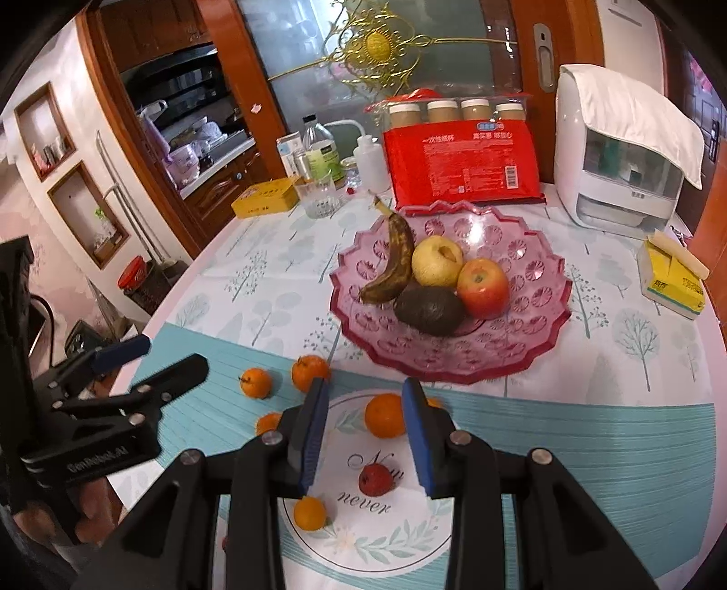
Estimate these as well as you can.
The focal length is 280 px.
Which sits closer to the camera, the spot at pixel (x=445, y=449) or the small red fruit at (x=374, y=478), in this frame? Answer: The spot at pixel (x=445, y=449)
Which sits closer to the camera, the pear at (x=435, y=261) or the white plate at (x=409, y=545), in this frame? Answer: The white plate
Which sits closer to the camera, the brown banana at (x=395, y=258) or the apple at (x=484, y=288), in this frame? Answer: The apple
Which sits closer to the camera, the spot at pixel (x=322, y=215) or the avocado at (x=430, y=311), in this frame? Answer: The avocado at (x=430, y=311)
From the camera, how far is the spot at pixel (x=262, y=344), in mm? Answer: 379mm
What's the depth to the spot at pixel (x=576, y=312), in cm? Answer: 28.9cm
